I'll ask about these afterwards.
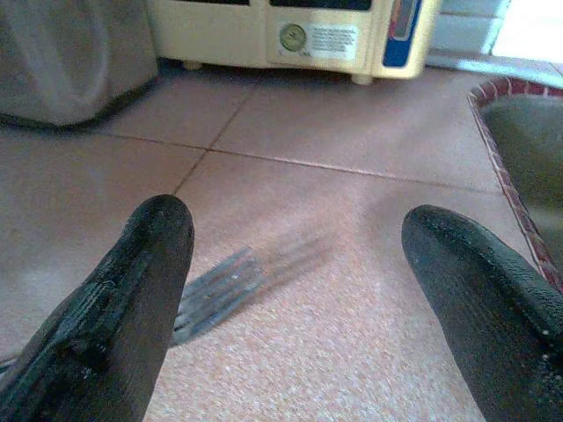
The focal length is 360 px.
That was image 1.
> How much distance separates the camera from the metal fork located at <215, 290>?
Roughly 0.149m
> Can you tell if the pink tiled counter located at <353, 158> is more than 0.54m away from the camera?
No
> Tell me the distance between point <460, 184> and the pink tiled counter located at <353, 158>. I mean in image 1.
Roughly 0.065m
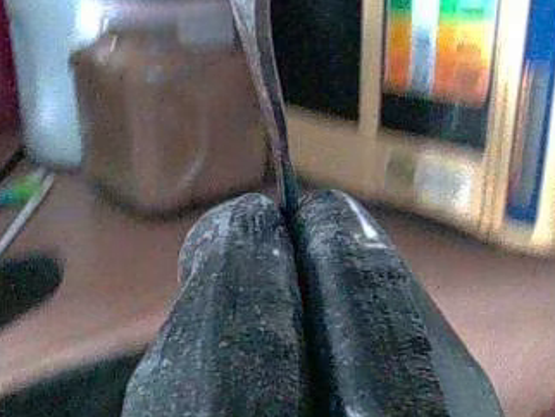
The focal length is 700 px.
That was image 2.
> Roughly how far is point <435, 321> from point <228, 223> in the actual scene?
Roughly 0.027m
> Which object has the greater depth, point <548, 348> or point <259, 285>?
Point <548, 348>
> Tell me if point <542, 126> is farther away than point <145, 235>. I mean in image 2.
No
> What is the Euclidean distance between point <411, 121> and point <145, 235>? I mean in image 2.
Roughly 0.182m
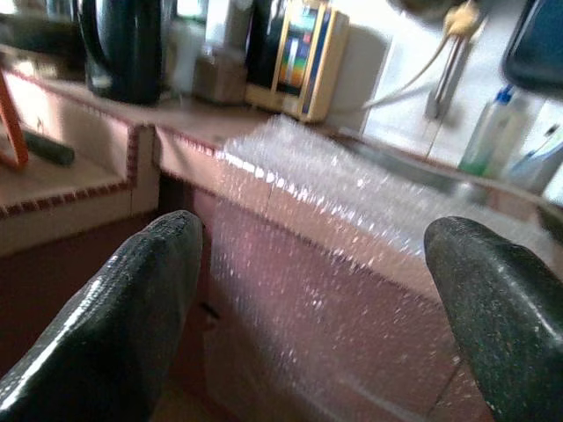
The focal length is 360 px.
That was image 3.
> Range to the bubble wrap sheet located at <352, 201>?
Roughly 0.493m
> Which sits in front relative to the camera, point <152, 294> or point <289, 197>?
Point <152, 294>
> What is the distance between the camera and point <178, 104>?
Roughly 0.854m
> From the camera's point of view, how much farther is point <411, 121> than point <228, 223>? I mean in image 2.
Roughly 0.321m
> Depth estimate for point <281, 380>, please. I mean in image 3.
Roughly 0.649m
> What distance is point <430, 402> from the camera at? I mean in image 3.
Roughly 0.492m
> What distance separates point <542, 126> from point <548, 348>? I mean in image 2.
Roughly 0.110m
